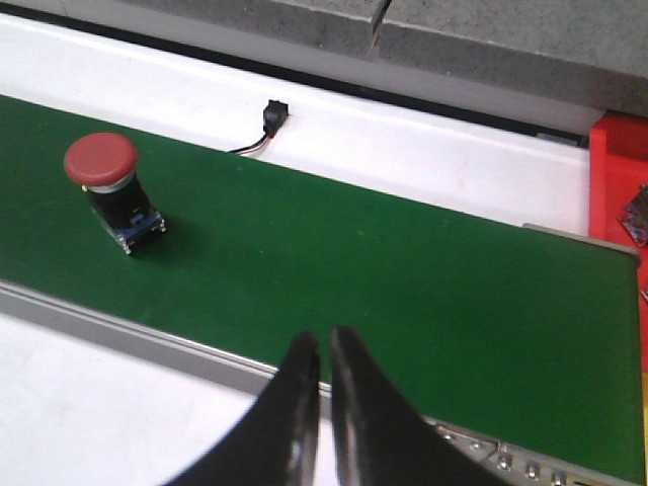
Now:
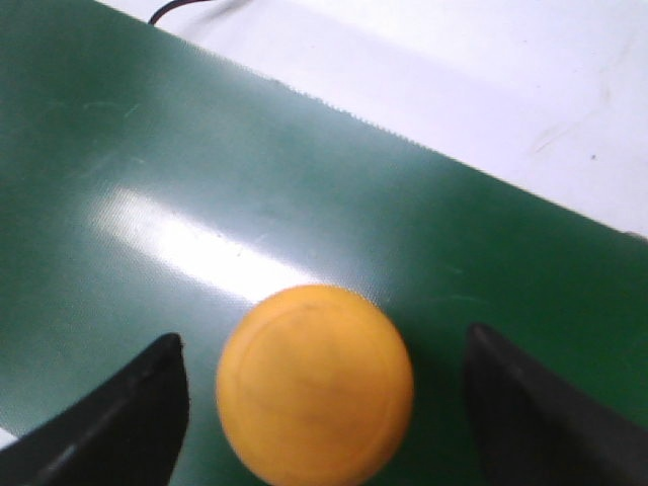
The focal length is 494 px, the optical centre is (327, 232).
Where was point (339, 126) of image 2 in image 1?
[335, 187]
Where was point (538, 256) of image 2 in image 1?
[441, 231]
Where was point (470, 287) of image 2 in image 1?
[411, 248]
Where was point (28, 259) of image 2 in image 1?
[182, 260]
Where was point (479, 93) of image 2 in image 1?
[403, 189]
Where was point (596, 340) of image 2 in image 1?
[477, 263]
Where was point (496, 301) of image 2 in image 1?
[425, 252]
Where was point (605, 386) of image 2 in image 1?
[486, 282]
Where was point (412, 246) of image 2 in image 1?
[380, 233]
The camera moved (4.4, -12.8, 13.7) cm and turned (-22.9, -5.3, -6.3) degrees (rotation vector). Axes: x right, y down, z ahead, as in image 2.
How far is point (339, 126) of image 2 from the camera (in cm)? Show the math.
Same point in image 1: (335, 187)
Lens distortion: small
Corrected for the turn = (335, 187) rotated by (22.9, 5.3, 6.3) degrees = (403, -28)
Disparity in y = -28 - 126 = -154 px
Pixels from centre = -28 - 232 = -260 px
Depth = (focal length × move down - pixels from centre × move ahead) / disparity = (494 × (-12.8) - (-260) × 13.7) / (-154) = (-6323.2 - (-3562)) / (-154) = -2761.2 / (-154) = 17.9 cm
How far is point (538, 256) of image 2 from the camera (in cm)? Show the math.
Same point in image 1: (441, 231)
Lens distortion: small
Corrected for the turn = (441, 231) rotated by (22.9, 5.3, 6.3) degrees = (513, 37)
Disparity in y = 37 - 256 = -219 px
Pixels from centre = 37 - 232 = -195 px
Depth = (focal length × move down - pixels from centre × move ahead) / disparity = (494 × (-12.8) - (-195) × 13.7) / (-219) = (-6323.2 - (-2671.5)) / (-219) = -3651.7 / (-219) = 16.7 cm
